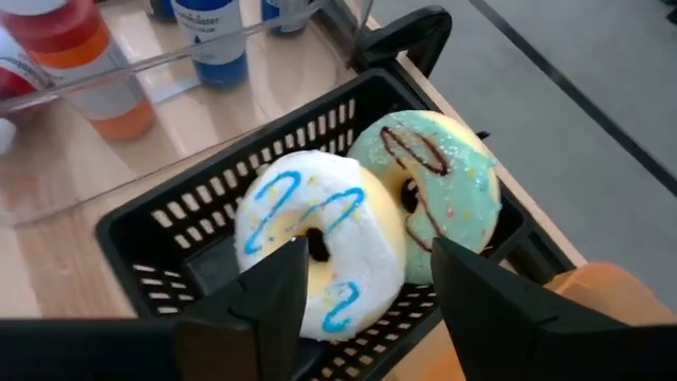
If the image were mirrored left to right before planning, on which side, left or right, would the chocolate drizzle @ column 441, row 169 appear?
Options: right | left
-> left
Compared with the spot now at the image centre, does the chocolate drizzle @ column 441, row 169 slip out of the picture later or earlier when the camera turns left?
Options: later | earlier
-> earlier
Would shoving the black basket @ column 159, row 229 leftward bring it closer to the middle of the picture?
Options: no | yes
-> no
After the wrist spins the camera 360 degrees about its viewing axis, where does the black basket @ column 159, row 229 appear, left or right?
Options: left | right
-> left
